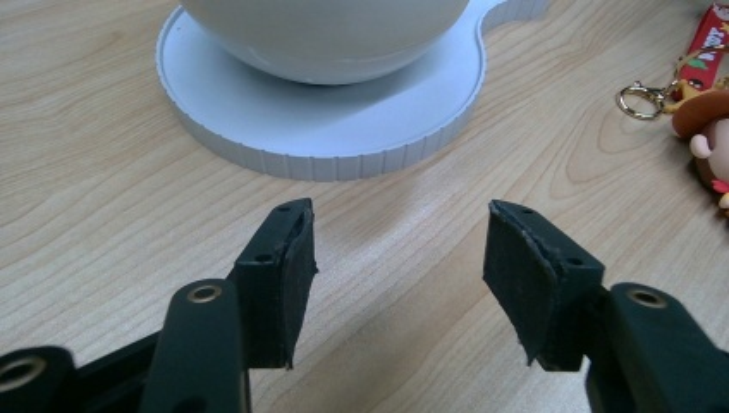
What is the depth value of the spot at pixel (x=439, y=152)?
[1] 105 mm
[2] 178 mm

2

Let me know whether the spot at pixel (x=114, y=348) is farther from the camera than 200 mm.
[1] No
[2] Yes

1

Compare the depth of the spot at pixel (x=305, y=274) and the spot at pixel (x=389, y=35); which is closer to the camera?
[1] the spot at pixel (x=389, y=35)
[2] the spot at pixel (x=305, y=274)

2

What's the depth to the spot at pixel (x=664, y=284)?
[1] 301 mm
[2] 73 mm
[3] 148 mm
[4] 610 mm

3

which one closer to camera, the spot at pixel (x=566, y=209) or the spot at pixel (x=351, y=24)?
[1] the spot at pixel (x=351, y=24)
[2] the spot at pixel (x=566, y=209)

1

